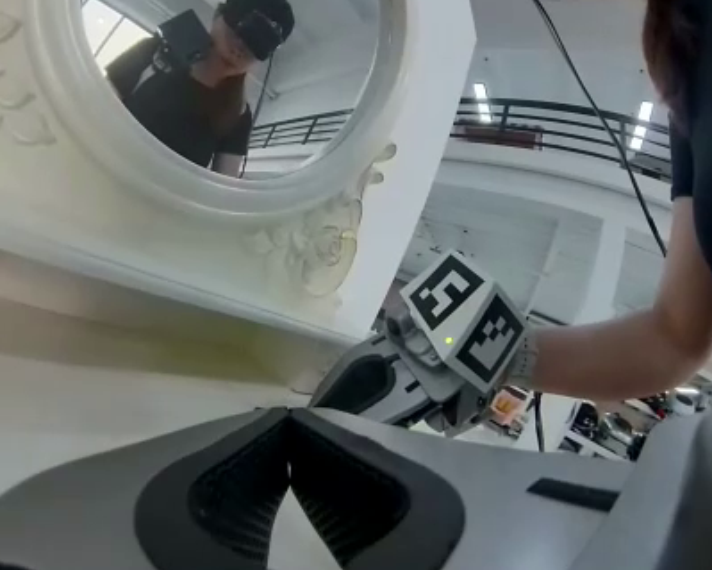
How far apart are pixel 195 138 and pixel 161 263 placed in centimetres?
14.2

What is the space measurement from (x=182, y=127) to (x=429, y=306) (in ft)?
0.97

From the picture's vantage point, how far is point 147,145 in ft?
0.57

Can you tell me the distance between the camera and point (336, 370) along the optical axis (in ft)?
0.88

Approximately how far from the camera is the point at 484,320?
189 mm

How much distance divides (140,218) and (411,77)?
53.6 centimetres

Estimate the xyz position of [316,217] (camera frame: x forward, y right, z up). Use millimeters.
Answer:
(380, -54, 98)

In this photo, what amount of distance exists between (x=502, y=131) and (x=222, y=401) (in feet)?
11.58

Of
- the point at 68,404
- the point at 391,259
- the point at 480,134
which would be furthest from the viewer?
the point at 480,134

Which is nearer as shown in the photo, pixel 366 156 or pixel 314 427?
pixel 314 427

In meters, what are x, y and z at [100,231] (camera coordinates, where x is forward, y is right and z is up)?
(0.168, -0.222, 0.049)

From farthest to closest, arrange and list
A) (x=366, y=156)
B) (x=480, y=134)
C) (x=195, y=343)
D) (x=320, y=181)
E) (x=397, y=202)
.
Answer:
(x=480, y=134)
(x=397, y=202)
(x=366, y=156)
(x=320, y=181)
(x=195, y=343)

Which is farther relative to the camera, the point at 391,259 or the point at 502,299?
the point at 391,259

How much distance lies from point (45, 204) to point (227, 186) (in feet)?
0.59

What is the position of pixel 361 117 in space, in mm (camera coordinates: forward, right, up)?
(409, 20, 276)

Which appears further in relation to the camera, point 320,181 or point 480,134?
point 480,134

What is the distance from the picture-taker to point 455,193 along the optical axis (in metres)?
2.89

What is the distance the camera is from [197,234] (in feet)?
0.81

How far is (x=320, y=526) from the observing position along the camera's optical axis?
0.280 ft

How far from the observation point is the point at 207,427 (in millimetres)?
79

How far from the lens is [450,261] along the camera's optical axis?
9.22 inches

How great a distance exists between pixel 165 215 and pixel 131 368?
0.495 feet

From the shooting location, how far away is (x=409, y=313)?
0.787 ft
